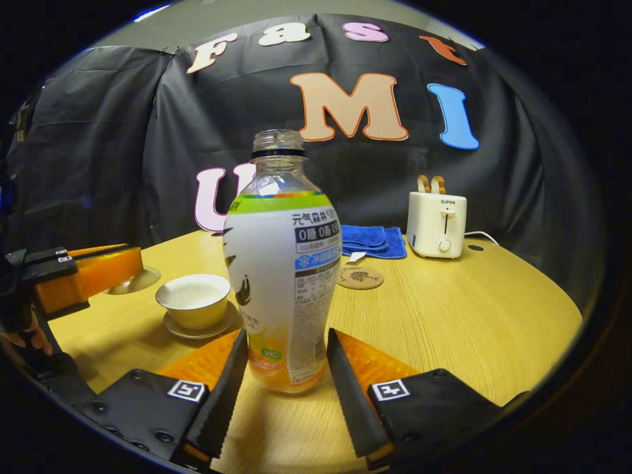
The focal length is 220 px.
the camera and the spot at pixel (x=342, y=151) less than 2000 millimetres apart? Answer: Yes.
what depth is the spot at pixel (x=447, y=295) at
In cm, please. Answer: 29.2 centimetres.
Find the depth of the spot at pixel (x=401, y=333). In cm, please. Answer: 21.5 centimetres.
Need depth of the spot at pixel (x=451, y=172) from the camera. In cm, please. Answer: 57.7 centimetres.
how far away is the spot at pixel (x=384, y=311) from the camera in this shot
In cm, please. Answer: 26.6 centimetres.
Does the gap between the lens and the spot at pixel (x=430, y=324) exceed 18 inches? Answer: No.
